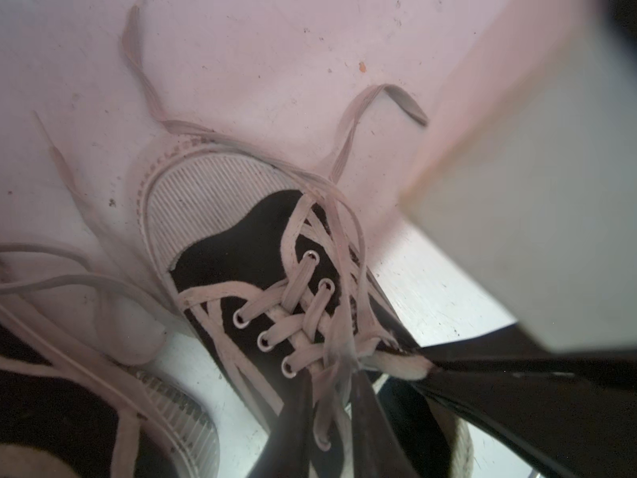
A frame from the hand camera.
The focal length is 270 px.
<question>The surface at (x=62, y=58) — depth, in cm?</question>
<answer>15.5</answer>
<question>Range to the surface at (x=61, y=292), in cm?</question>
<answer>15.0</answer>
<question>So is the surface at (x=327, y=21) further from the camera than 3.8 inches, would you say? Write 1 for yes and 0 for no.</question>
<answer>1</answer>
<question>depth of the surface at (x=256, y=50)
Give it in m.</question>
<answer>0.180</answer>
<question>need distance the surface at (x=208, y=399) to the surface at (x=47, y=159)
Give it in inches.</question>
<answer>6.1</answer>
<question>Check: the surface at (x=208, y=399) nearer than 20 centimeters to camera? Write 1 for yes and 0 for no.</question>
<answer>1</answer>
